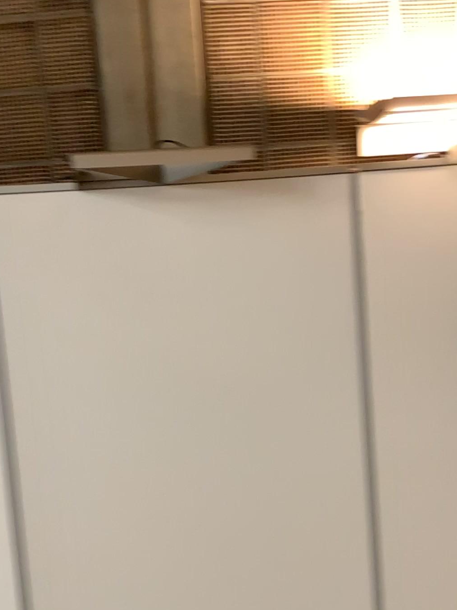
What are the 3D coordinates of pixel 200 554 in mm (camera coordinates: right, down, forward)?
(-98, 872, 2469)

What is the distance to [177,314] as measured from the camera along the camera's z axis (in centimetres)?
242

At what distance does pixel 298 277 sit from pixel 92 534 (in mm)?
1129

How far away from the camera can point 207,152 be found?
216 centimetres

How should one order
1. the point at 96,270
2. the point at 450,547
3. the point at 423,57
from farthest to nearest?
the point at 423,57, the point at 450,547, the point at 96,270

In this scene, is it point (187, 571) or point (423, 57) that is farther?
point (423, 57)

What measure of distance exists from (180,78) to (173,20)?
198 mm

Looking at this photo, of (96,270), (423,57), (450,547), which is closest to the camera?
(96,270)

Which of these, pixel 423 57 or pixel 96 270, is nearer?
pixel 96 270

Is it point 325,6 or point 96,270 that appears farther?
point 325,6

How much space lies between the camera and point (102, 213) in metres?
2.38

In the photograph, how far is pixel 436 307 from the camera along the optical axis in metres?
2.50

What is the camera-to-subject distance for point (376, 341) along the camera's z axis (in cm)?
249

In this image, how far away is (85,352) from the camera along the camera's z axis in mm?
2396

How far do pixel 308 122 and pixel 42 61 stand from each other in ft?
3.27

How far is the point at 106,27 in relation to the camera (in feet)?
8.61

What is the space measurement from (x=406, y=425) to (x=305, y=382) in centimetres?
40

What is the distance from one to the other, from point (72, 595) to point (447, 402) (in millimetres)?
1471

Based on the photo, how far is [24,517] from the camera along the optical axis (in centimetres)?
241

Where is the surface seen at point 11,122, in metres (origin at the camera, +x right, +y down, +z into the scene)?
(-0.80, -0.67, 2.66)

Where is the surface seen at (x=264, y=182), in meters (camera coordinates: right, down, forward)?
(0.12, -0.41, 2.42)

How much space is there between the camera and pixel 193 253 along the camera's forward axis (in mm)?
2414

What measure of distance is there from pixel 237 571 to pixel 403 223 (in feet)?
4.40
